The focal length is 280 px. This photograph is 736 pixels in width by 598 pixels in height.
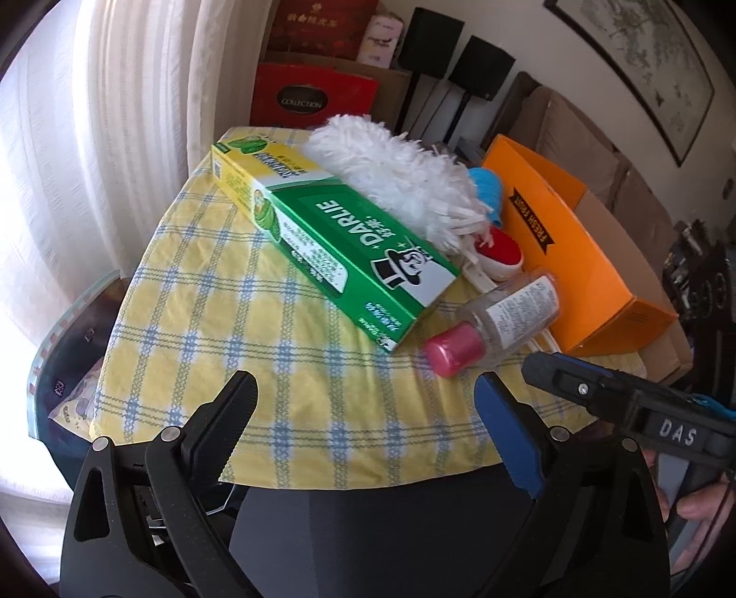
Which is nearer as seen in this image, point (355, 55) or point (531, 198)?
point (531, 198)

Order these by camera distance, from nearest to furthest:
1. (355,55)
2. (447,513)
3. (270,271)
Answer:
(447,513) → (270,271) → (355,55)

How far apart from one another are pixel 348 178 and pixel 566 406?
0.259 m

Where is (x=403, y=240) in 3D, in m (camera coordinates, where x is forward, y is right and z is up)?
(0.179, 0.025, 0.037)

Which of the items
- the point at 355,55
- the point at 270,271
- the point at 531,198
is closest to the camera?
the point at 270,271

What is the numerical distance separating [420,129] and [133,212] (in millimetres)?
938

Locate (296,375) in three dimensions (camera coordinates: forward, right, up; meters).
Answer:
(0.153, -0.038, -0.043)

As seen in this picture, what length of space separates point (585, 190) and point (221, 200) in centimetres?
52.9

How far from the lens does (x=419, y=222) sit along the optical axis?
0.188 metres

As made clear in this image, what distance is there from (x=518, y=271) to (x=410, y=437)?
176mm

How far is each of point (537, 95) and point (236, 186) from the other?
42.74 inches

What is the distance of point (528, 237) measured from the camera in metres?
0.266

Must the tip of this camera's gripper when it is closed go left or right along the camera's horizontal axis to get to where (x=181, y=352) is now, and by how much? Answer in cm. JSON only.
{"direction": "left", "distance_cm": 10.7}

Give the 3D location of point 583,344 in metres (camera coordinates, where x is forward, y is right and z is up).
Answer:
(0.196, 0.193, -0.040)

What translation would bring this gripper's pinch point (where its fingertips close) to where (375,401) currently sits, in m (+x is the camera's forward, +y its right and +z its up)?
(0.024, 0.006, -0.023)

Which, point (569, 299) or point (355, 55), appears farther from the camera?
point (355, 55)

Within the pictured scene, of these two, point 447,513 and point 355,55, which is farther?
point 355,55

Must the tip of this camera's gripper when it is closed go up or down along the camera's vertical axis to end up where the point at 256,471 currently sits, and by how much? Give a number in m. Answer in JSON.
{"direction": "down", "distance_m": 0.051}

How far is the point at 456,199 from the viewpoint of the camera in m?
0.183

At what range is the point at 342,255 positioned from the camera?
0.521ft

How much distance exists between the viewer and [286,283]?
187 millimetres

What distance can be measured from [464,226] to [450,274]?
4.4 cm

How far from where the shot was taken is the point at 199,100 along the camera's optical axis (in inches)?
9.38

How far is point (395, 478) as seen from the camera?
13.4 centimetres

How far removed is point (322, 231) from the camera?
6.47 inches

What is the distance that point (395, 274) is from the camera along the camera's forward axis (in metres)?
0.160

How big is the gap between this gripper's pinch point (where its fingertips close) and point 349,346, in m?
0.043
